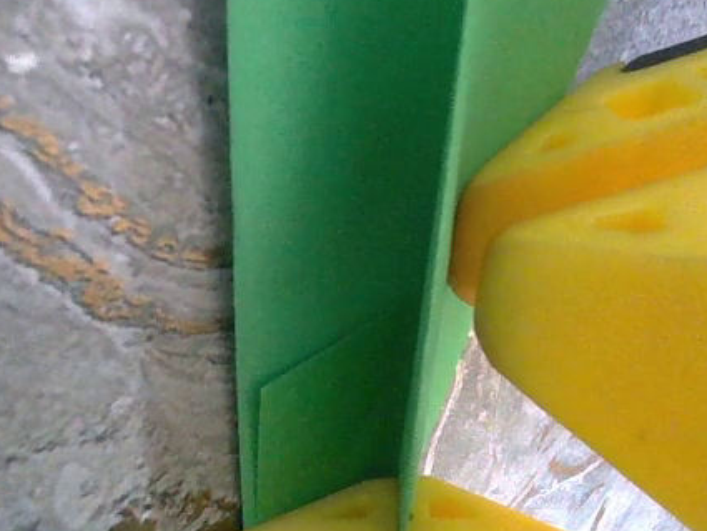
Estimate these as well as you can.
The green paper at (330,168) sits 2.7 inches from the camera.
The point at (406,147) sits 2.9 inches from the camera.
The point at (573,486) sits 6.1 inches from the camera.
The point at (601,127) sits 3.0 inches from the camera.
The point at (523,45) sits 3.1 inches from the camera.
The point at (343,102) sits 2.6 inches from the camera.
